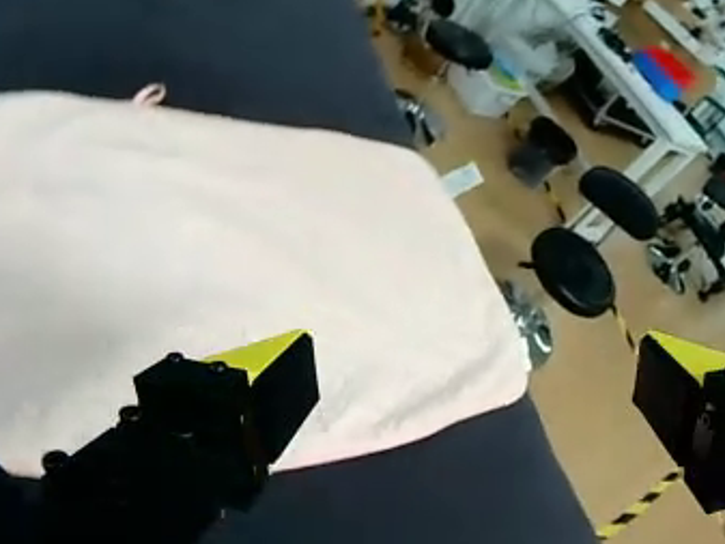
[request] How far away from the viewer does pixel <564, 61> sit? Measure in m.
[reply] 2.465 m
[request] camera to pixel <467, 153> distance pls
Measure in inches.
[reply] 76.9 in
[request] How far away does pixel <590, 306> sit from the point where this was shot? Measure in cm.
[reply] 115.5 cm
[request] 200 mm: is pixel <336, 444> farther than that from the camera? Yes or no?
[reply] yes
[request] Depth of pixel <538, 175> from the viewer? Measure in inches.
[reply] 76.5 in
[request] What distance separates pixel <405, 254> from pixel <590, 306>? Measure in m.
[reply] 0.931 m
